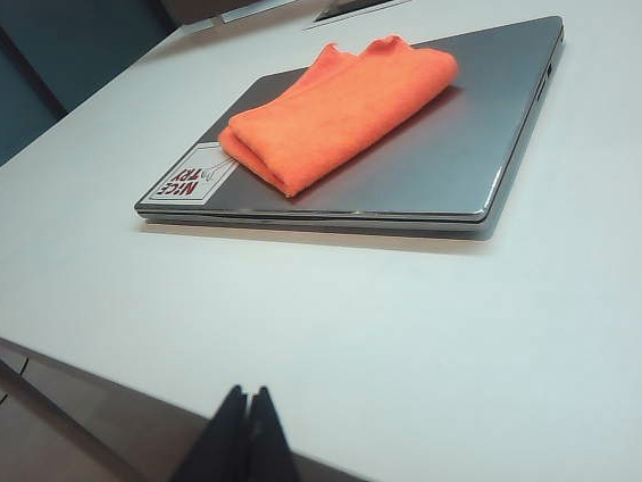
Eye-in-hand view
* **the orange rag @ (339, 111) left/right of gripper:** Right.
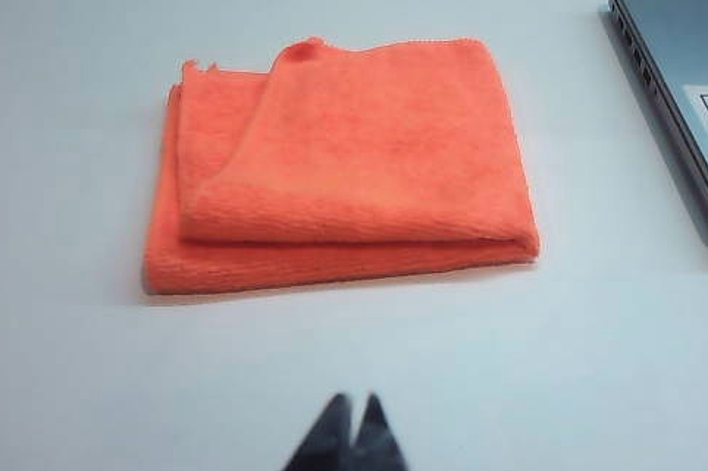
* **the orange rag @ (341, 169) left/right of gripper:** Left.
